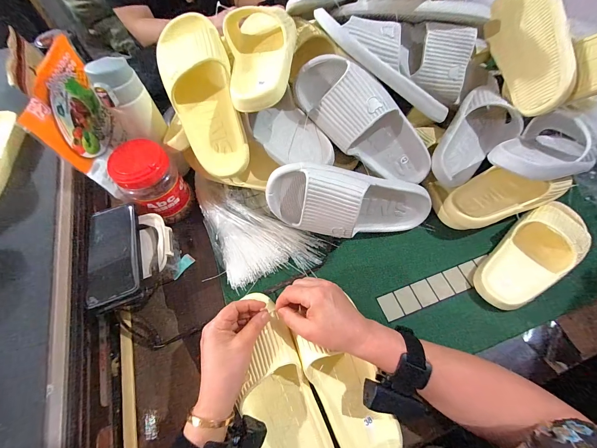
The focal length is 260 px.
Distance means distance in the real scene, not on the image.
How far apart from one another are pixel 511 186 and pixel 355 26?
1.277ft

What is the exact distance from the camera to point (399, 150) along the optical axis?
18.15 inches

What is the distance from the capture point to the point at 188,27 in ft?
1.298

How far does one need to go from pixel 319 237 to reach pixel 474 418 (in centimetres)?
30.6

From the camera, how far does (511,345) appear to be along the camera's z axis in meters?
0.399

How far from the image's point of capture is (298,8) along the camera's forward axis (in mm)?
447

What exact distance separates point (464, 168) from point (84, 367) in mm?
657

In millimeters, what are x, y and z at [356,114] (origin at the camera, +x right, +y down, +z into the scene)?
(86, -164, 393)

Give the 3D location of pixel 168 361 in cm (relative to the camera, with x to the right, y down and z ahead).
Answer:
(-19.6, 20.7, 39.8)

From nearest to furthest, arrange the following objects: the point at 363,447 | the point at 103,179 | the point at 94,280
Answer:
the point at 363,447
the point at 94,280
the point at 103,179

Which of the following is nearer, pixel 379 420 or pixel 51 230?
pixel 379 420

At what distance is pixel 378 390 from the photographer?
1.048ft

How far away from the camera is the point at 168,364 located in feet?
1.299

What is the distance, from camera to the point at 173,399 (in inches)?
14.86

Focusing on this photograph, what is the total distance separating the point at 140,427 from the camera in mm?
363

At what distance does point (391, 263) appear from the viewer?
0.458 metres

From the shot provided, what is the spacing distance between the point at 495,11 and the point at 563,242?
16.99 inches

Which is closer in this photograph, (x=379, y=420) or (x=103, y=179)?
(x=379, y=420)

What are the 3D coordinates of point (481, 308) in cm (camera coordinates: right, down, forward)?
(29.1, 13.5, 41.8)

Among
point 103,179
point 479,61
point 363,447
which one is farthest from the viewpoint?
point 479,61

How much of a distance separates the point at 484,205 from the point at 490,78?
303 millimetres

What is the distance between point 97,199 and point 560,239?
78.5cm

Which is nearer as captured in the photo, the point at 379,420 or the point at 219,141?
the point at 379,420
